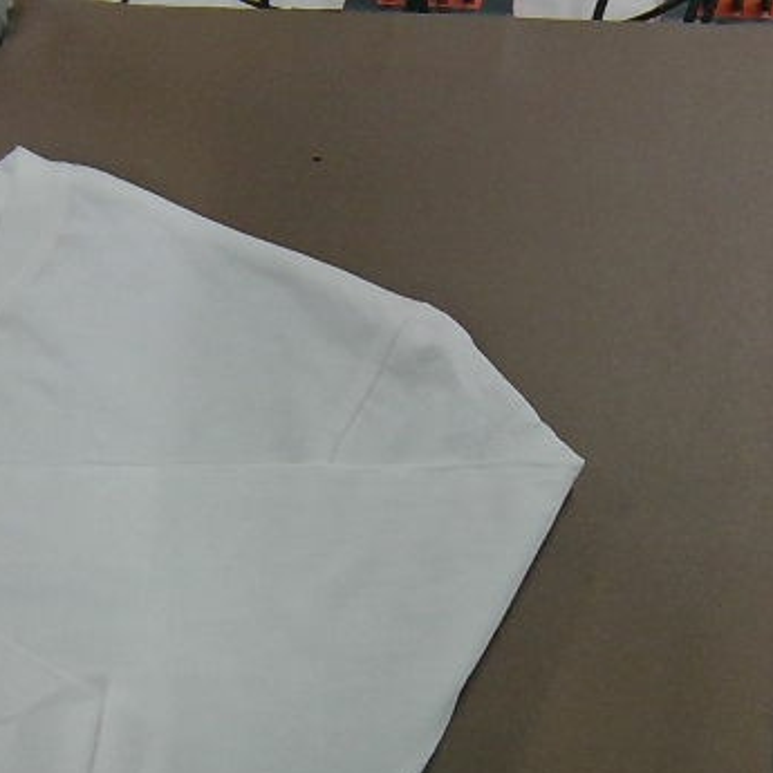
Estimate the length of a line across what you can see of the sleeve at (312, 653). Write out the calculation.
True size ≈ 13.1 cm
Opposite edges: (155, 574), (447, 721)
Apparent size = √((447 − 155)² + (721 − 574)²) = 327 px
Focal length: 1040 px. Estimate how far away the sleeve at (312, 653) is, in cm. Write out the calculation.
Distance from the camera = focal length × true size / apparent size = 1040 × 13.1 / 327 = 41.7 cm
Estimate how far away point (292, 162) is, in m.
0.462
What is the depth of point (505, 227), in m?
0.445
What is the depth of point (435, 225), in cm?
44.8
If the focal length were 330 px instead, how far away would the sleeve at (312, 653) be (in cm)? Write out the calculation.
Distance from the camera = focal length × true size / apparent size = 330 × 13.1 / 327 = 13.2 cm
